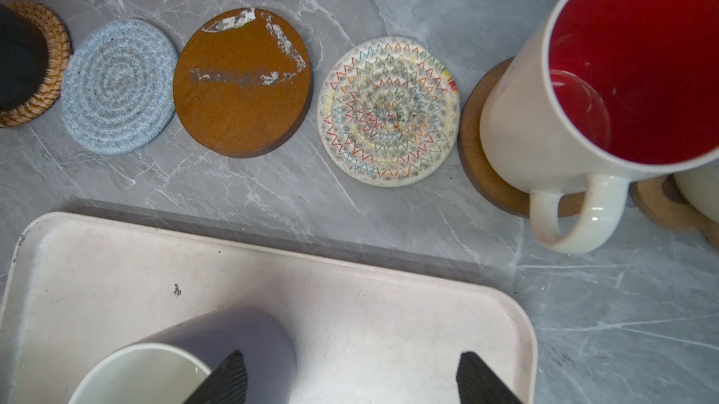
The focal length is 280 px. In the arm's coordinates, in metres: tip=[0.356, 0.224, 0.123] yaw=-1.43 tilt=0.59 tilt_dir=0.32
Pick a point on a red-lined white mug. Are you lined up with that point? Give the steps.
Red-lined white mug: at (632, 91)
Going straight down, the gripper lands at: (371, 300)
Error right in the picture: about 0.152 m
Error up in the picture: about 0.119 m
Picture right, in the arm's axes = (cos(yaw), sin(yaw)) = (cos(-1.43), sin(-1.43)) = (0.140, -0.990)
Picture up, in the arm's axes = (-sin(yaw), cos(yaw)) = (0.990, 0.140)
Move = error right * picture right + error up * picture up = 0.152 * (0.140, -0.990) + 0.119 * (0.990, 0.140) = (0.139, -0.134) m
Target = tip + move = (0.356, 0.224) + (0.139, -0.134) = (0.495, 0.090) m
Distance to move = sqrt(0.139^2 + (-0.134)^2) = 0.193 m
Lined up (within 0.02 m)? 0.193 >= 0.02, so no
